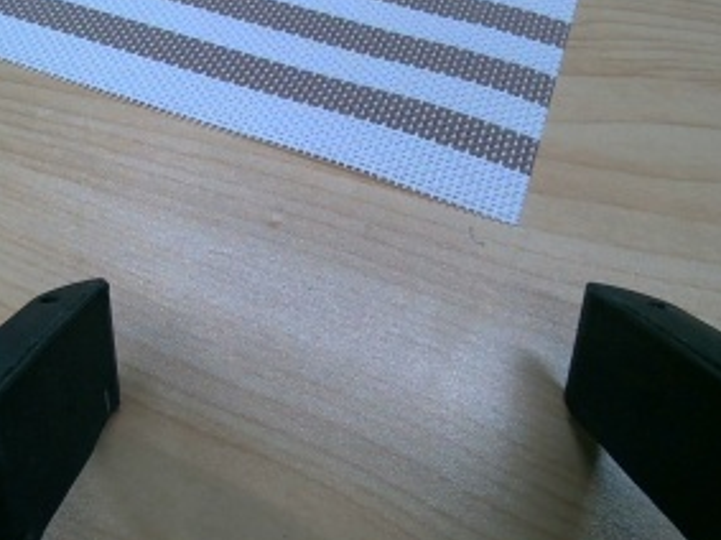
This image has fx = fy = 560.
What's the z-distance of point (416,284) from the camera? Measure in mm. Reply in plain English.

Point (416,284) appears at a camera distance of 115 millimetres.

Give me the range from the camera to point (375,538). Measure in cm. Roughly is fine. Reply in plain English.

Along the camera's viewing axis, point (375,538) is 9 centimetres out.

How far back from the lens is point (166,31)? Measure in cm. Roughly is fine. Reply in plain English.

From where the picture was taken, point (166,31) is about 14 centimetres away.

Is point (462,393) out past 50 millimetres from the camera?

Yes

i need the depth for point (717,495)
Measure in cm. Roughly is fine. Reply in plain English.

Point (717,495) appears at a camera distance of 7 centimetres.

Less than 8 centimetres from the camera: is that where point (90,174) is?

No

